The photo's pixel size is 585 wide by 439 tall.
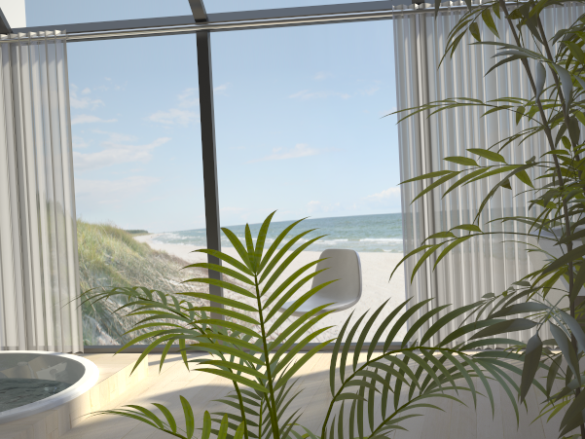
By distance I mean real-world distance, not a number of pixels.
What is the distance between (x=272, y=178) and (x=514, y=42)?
10.9 meters

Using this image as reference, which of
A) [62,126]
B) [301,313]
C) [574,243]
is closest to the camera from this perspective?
[574,243]

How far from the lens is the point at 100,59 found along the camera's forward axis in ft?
49.1

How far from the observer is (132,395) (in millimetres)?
4693

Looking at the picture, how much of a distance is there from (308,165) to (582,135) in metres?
10.9

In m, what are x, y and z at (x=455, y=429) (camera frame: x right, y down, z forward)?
(0.72, 0.92, 3.81)

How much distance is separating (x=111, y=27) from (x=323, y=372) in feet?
8.43

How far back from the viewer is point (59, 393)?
13.8 ft

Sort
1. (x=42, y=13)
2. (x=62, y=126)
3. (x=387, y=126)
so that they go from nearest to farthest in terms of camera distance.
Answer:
(x=62, y=126) → (x=42, y=13) → (x=387, y=126)

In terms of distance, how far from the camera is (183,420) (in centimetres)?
419

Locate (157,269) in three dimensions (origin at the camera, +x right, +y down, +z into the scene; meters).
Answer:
(-2.39, 0.87, 15.50)

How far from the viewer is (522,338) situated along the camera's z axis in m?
5.12

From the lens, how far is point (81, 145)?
588 inches

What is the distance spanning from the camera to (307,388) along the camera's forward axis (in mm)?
4613

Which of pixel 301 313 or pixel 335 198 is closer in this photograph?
pixel 301 313

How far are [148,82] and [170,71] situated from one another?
0.44 meters

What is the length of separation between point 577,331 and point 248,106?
47.7ft

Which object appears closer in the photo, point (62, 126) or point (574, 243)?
point (574, 243)

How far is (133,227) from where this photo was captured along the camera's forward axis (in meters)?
15.3

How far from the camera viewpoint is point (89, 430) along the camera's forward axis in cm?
413

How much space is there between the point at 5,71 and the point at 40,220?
3.25ft

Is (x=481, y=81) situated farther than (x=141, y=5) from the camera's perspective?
No

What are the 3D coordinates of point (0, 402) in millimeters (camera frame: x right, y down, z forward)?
(-1521, 952, 4650)
